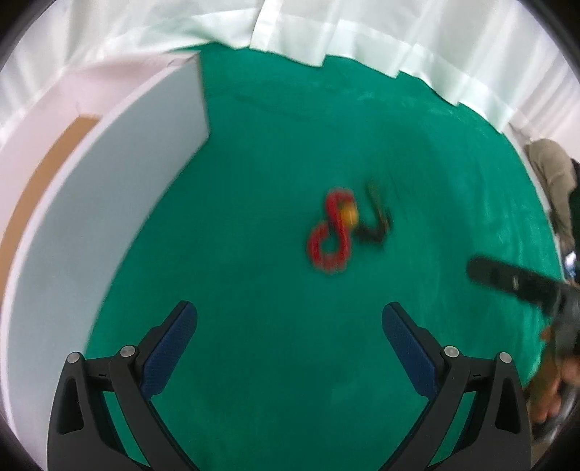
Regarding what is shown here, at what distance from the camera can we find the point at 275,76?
26.8 centimetres

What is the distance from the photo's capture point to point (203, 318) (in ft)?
0.49

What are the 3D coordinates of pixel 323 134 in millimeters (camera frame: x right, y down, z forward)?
(40, -117, 228)

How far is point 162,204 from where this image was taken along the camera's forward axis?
0.18 metres

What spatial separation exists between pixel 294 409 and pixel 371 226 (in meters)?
0.17

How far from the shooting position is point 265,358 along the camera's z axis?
0.14 metres

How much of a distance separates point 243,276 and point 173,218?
8.0cm

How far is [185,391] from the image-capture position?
4.99 inches

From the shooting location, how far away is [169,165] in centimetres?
17.3

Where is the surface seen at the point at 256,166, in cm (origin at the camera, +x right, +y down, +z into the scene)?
(-2.9, -6.9, 20.2)

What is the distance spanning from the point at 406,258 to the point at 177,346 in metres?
0.19

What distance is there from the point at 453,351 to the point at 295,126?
245 mm

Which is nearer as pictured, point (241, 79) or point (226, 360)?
point (226, 360)

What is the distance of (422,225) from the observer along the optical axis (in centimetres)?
20.0

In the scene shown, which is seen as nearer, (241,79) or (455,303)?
(455,303)

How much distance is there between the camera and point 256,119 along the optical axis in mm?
227

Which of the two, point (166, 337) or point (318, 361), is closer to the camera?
point (166, 337)

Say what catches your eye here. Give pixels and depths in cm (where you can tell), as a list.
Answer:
- yellow bead (348, 214): 18.1 cm
- green cloth (275, 152): 21.1 cm
- red bead bracelet (329, 237)
- long white box (94, 202)
